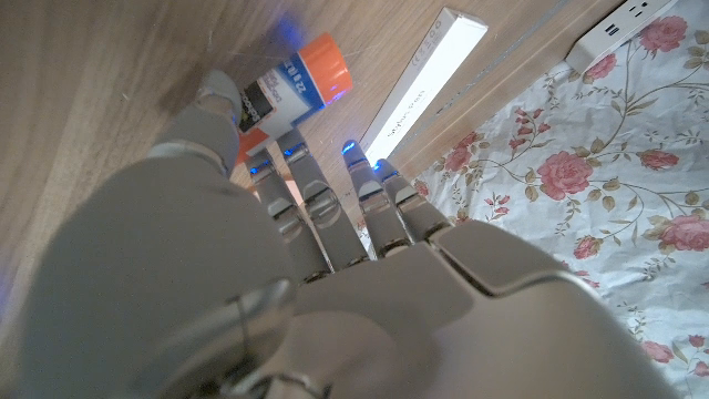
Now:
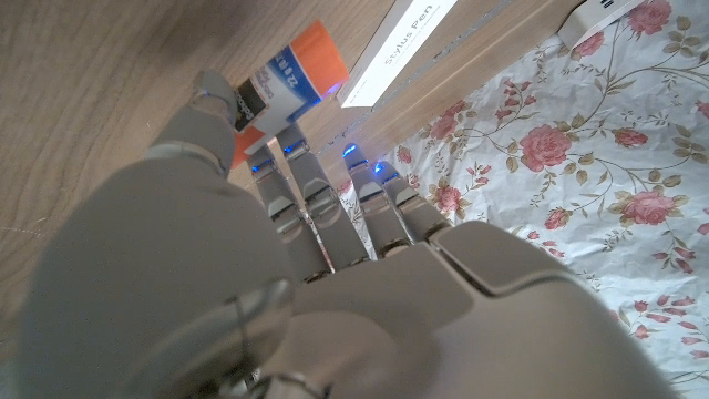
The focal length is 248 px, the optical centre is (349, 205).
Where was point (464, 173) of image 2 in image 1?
[483, 204]
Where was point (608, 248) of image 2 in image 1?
[649, 278]
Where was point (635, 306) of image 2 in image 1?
[690, 341]
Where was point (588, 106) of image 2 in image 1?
[607, 130]
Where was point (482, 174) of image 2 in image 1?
[501, 204]
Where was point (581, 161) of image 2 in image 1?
[605, 186]
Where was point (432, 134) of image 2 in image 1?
[447, 166]
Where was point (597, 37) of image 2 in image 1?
[609, 59]
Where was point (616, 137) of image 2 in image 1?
[642, 160]
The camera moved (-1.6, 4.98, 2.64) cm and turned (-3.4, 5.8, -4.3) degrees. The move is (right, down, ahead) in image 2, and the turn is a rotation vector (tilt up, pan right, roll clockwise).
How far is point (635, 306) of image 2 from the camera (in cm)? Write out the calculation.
In image 1: (690, 341)
Lens distortion: small, but non-square pixels can throw off triangulation
Estimated depth ~ 43.8 cm
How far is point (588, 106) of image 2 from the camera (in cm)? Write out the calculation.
In image 1: (607, 130)
Lens distortion: small, but non-square pixels can throw off triangulation
Estimated depth ~ 46.7 cm
